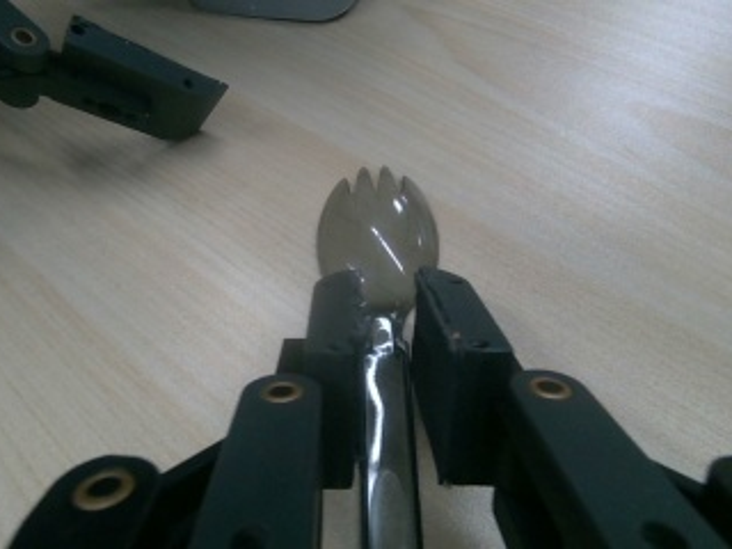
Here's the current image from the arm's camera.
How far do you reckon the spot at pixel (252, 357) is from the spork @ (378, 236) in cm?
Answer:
4.1
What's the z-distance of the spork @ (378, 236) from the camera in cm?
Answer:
10.9
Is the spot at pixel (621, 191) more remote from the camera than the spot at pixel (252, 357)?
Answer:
yep
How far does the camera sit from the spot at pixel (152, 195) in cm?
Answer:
14.0
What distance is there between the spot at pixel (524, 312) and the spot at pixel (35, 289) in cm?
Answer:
12.4
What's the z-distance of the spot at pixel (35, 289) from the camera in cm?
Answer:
12.4
